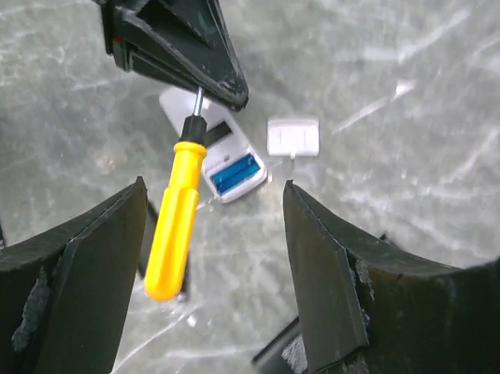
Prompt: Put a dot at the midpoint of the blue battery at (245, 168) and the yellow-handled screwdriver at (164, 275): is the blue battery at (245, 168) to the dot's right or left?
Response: Right

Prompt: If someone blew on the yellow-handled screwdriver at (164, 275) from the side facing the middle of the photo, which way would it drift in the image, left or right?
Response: Left

